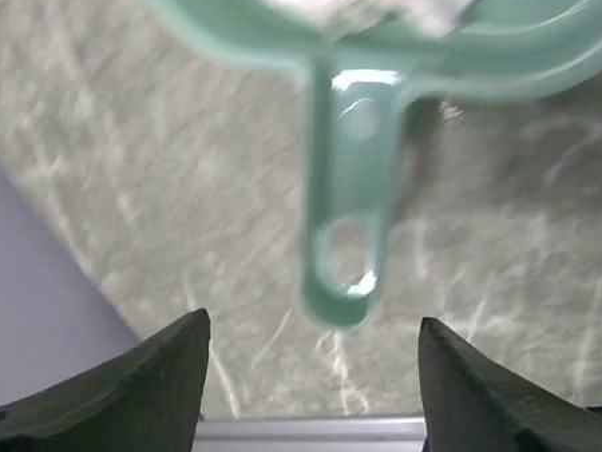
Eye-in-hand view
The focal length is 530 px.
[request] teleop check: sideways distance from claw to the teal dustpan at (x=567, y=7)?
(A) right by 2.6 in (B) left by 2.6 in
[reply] (A)
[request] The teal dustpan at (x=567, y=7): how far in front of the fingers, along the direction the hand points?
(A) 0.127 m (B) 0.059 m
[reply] (B)
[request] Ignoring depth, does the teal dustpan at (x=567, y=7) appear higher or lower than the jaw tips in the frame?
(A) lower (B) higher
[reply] (B)
